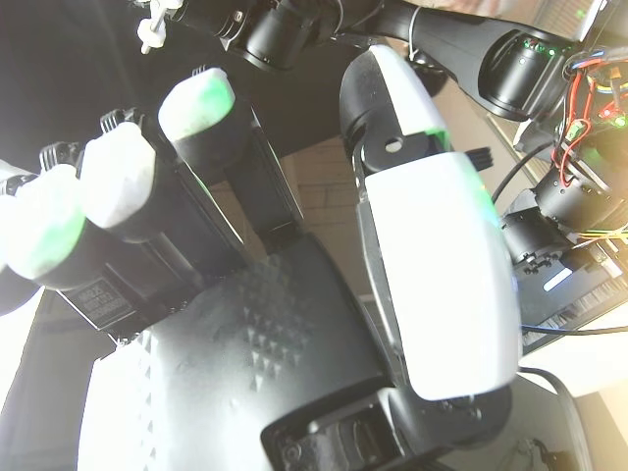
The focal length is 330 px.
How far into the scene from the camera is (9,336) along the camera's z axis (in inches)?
18.46
